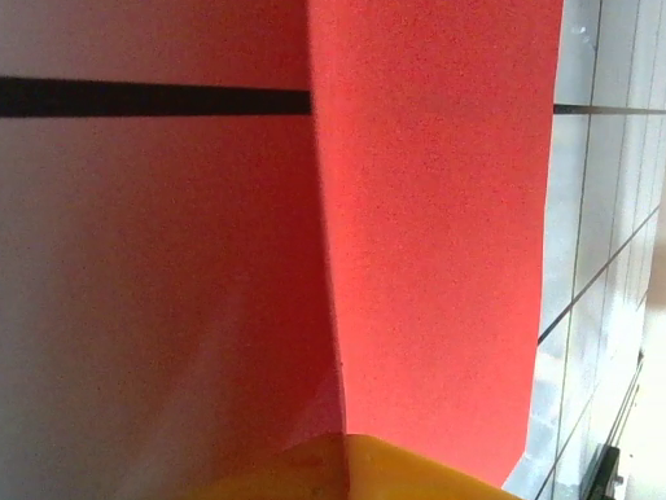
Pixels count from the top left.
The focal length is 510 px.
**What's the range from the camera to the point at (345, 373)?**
10.9 centimeters

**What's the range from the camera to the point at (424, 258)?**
13.3 centimeters

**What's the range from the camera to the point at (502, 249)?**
17.7 centimeters

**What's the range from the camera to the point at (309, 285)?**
9.5 centimeters

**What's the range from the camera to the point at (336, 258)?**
10.2 centimeters

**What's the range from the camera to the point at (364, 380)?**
11.6 centimeters

